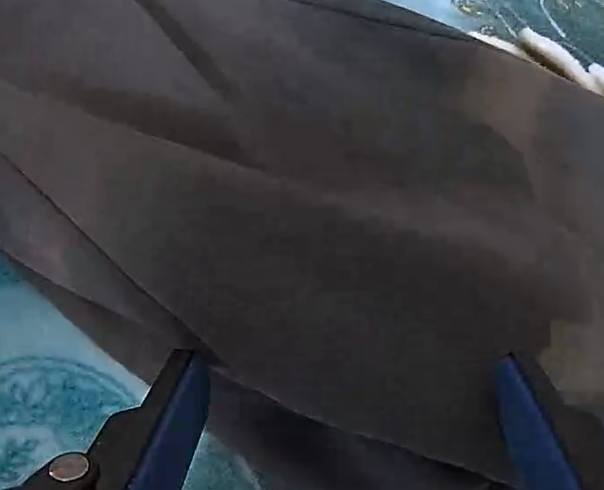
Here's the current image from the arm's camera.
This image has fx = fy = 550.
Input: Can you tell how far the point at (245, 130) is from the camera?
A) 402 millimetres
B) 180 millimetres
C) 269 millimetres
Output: B
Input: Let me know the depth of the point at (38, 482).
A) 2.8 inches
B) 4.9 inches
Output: A
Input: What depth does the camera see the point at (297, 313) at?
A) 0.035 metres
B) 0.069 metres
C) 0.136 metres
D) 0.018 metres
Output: C
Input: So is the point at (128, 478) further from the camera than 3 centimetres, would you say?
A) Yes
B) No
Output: A
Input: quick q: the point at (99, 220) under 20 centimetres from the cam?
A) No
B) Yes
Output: B
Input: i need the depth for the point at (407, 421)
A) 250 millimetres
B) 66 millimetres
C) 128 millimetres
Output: C
